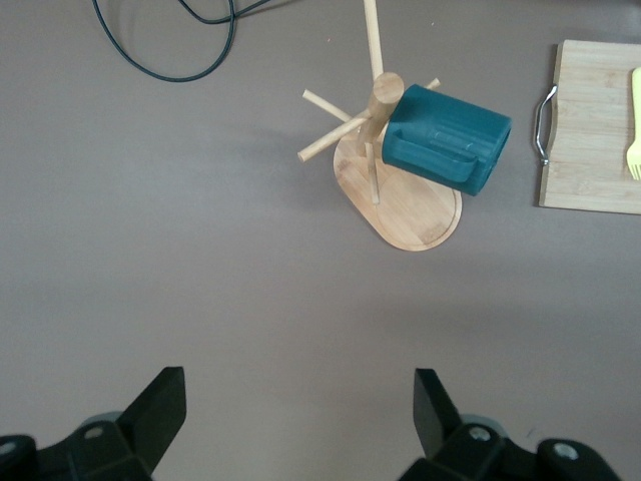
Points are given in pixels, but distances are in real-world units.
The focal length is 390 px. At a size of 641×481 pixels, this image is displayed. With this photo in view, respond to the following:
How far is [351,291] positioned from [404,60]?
1.173 feet

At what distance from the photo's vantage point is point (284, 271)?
607 millimetres

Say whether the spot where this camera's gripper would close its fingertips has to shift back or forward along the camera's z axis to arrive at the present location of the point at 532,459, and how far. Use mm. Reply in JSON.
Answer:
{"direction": "back", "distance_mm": 64}

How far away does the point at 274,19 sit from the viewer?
0.579 m

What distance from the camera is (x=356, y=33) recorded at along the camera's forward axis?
578 mm

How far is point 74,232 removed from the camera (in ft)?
2.007

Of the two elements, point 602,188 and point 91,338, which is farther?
point 91,338

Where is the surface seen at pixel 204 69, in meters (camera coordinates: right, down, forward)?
(-0.181, -0.266, 0.587)

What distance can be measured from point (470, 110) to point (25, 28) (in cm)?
66.9

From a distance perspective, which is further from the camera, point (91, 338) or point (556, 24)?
point (91, 338)

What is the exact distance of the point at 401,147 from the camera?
0.351 metres

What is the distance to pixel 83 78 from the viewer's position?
0.593 meters

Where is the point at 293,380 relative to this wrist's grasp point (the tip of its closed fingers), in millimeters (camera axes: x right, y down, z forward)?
(-37, 154, 456)

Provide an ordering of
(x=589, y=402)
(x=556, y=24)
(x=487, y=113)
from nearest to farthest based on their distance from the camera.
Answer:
(x=487, y=113), (x=556, y=24), (x=589, y=402)

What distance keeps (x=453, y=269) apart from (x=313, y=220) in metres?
0.227

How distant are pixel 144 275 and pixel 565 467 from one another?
0.625 metres

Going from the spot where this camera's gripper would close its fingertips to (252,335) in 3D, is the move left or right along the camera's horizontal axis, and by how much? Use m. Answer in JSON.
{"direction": "left", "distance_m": 0.102}

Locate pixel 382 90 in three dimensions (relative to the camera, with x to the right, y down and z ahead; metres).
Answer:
(0.046, -0.121, 0.303)

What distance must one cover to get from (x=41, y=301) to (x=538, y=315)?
2.595 feet

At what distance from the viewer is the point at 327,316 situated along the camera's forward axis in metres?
0.611

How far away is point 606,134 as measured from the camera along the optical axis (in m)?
0.562

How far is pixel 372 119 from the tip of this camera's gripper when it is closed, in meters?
0.270

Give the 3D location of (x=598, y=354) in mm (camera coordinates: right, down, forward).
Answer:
(430, 171, 602)

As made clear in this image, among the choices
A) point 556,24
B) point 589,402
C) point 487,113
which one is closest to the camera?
point 487,113

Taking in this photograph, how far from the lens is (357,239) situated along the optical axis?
60.0cm

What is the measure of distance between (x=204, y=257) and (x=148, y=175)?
0.153 metres
